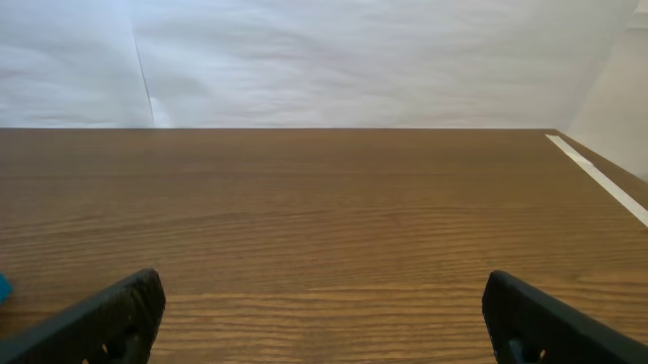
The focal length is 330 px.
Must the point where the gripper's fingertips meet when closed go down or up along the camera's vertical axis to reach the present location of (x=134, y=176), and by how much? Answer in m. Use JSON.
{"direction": "up", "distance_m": 0.044}

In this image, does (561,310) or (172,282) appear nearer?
(561,310)

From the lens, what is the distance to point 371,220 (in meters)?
0.410

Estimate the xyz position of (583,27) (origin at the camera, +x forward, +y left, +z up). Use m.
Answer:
(0.595, -0.473, 0.286)

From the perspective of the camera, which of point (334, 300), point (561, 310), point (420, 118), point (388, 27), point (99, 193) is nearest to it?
point (561, 310)

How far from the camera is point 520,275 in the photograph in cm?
34.4

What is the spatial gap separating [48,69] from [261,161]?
38.8 centimetres

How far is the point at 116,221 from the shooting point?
387 mm

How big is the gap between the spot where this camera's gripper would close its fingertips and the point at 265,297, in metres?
0.226

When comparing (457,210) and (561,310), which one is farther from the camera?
(457,210)

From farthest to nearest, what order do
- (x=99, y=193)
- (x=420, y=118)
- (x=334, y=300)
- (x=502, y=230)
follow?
(x=420, y=118), (x=99, y=193), (x=502, y=230), (x=334, y=300)

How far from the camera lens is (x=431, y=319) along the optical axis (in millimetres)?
295

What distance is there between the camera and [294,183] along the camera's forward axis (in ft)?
1.556

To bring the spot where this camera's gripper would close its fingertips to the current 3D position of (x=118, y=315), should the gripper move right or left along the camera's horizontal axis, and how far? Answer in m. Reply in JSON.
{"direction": "left", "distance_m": 0.050}

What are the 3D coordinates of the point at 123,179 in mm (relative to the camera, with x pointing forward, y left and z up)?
(465, 281, 9)

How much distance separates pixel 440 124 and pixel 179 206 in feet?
1.687

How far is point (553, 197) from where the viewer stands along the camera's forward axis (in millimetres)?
474

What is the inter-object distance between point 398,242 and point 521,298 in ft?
1.001

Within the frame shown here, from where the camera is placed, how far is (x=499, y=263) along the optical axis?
14.04 inches

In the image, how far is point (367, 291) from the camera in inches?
12.47

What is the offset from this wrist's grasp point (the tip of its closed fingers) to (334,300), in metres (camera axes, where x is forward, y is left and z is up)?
(0.208, -0.011, -0.077)

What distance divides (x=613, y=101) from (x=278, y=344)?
82.6 cm

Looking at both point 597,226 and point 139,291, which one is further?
point 597,226

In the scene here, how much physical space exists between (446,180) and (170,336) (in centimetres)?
41.0

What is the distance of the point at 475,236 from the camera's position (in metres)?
0.394

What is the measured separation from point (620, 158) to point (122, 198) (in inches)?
40.05

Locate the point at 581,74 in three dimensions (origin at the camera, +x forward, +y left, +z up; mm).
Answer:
(645, -508, 219)
